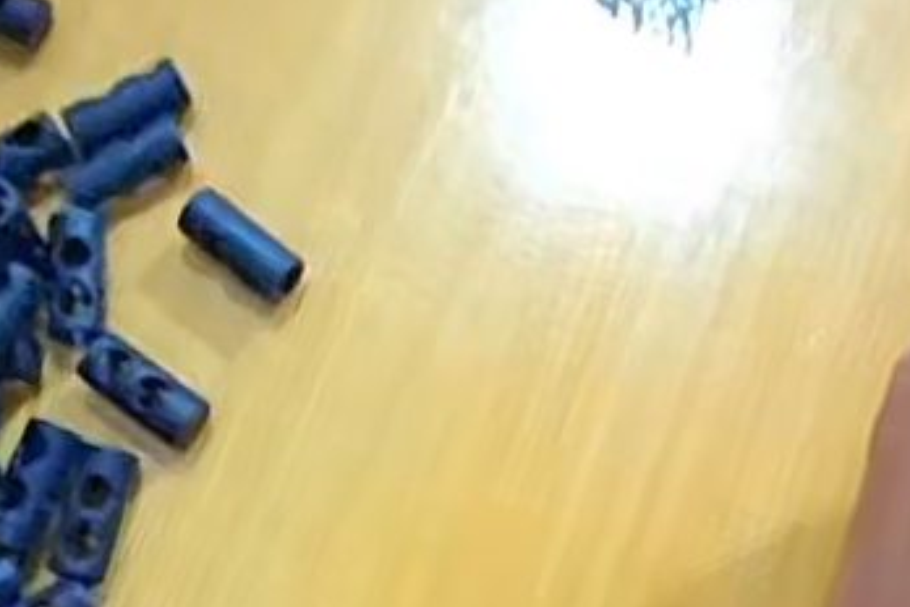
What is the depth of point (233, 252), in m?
0.206
